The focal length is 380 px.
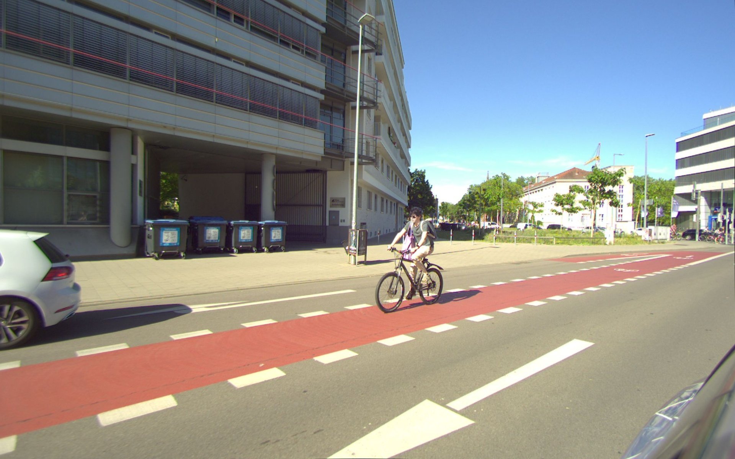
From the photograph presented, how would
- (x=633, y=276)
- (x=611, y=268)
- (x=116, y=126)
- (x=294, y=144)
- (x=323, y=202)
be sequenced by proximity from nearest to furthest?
(x=633, y=276) → (x=116, y=126) → (x=611, y=268) → (x=294, y=144) → (x=323, y=202)

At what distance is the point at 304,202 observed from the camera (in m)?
23.7

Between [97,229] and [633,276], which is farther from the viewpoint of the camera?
[97,229]

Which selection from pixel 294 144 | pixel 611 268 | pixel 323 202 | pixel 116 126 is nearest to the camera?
pixel 116 126

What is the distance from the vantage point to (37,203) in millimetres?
11908

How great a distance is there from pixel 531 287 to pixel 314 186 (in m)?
16.2

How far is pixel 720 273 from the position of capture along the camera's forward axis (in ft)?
41.2

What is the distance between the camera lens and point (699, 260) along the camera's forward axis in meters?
17.4

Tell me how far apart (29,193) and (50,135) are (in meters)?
1.85

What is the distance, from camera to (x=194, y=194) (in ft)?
85.1

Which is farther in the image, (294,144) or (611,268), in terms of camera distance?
(294,144)

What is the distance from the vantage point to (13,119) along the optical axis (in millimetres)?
11448

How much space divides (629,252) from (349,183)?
16871 mm

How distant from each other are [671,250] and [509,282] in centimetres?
2092

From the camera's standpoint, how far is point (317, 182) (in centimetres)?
2342

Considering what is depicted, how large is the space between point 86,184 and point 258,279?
25.5ft

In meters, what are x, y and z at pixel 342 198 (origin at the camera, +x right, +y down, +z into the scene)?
(-1.23, -1.54, 22.97)

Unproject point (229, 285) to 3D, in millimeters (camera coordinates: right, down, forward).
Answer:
(-3190, 1390, 9147)

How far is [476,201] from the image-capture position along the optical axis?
54.3m

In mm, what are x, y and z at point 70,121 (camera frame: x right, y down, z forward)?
(-9441, -3217, 12272)

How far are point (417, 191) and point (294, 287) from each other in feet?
217

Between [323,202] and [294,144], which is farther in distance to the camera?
[323,202]

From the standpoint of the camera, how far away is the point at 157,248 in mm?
12682
